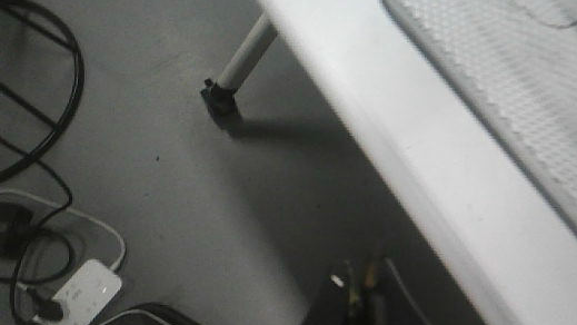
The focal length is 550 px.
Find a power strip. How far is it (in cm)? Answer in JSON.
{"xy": [90, 289], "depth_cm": 92.9}
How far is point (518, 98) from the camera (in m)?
0.28
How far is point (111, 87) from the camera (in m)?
1.07
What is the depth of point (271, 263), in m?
0.96
